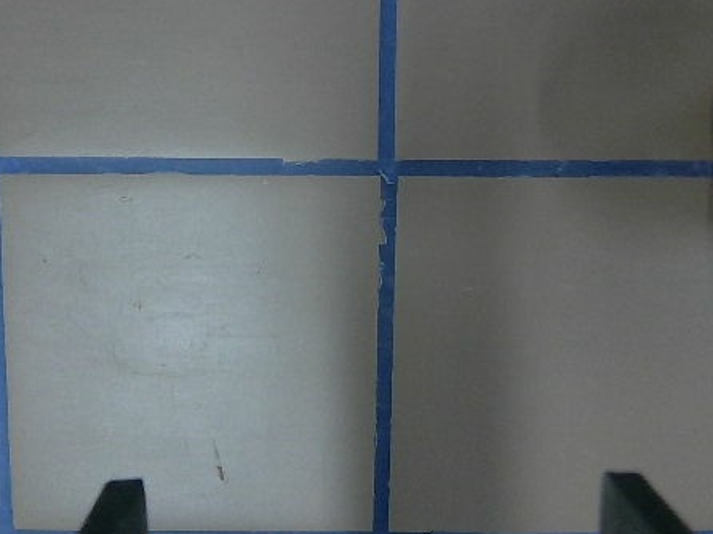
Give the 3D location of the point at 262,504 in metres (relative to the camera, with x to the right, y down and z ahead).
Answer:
(-0.060, 0.152, 0.482)

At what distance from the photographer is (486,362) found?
0.473 meters

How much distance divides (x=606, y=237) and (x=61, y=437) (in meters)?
0.362

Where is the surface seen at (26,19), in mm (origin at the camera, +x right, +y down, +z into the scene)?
(-194, -145, 417)

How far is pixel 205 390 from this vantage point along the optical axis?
466 millimetres

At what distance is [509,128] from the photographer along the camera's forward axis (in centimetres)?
44.7

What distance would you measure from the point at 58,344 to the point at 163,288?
0.248ft

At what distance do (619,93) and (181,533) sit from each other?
38.6 cm

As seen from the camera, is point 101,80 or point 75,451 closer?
point 101,80

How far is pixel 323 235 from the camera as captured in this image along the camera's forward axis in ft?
1.482

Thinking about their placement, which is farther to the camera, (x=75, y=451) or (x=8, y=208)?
(x=75, y=451)

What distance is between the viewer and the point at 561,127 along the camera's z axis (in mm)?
448

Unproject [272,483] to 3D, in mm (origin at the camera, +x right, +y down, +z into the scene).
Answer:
(-54, 138, 480)

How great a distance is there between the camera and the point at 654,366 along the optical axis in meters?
0.480

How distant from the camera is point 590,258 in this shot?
1.524 feet

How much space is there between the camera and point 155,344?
45.8 cm

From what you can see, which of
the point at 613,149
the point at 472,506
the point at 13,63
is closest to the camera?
the point at 13,63

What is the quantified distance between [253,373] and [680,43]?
32.5 centimetres

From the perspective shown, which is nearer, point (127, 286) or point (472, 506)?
point (127, 286)

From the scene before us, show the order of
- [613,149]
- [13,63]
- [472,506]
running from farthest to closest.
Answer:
1. [472,506]
2. [613,149]
3. [13,63]

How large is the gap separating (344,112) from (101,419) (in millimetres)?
245

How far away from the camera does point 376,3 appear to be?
1.404ft

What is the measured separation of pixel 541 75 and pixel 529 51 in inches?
0.62
